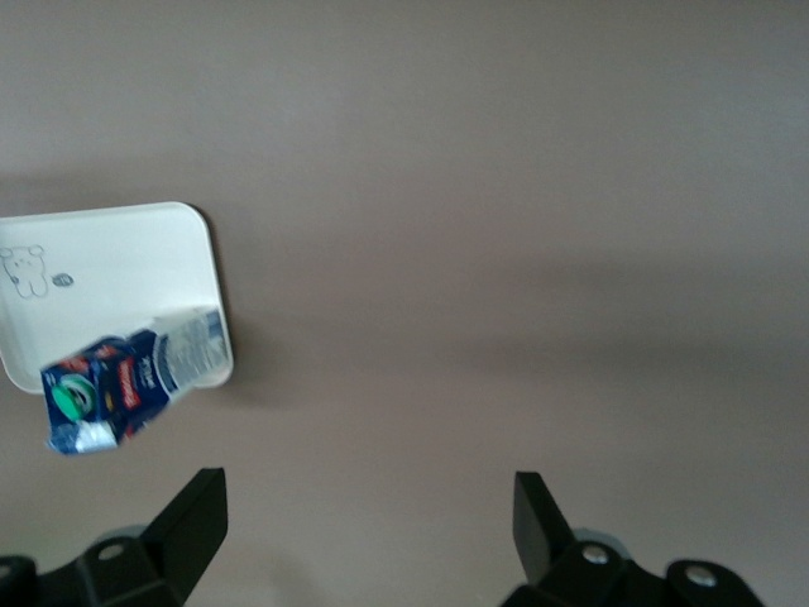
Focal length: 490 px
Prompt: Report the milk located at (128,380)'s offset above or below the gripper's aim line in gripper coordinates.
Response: 34 millimeters down

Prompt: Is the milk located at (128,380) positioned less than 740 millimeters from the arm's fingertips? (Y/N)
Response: Y

